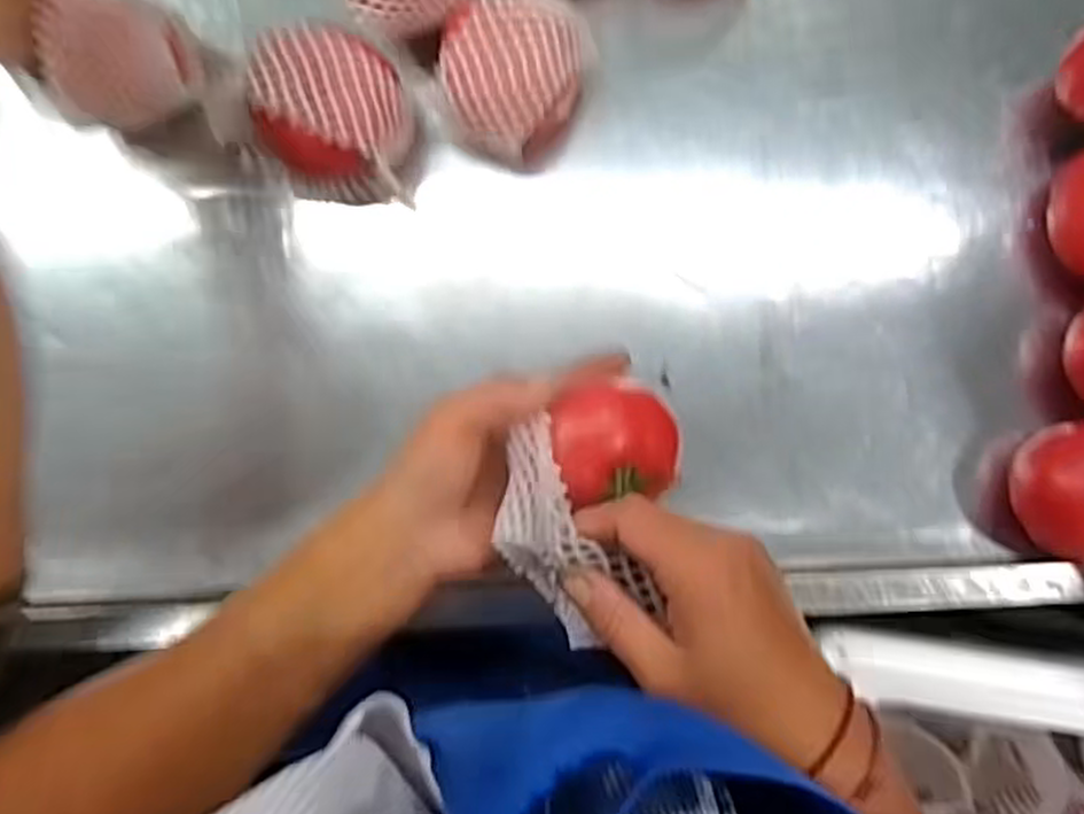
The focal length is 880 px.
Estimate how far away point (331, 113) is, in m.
0.469
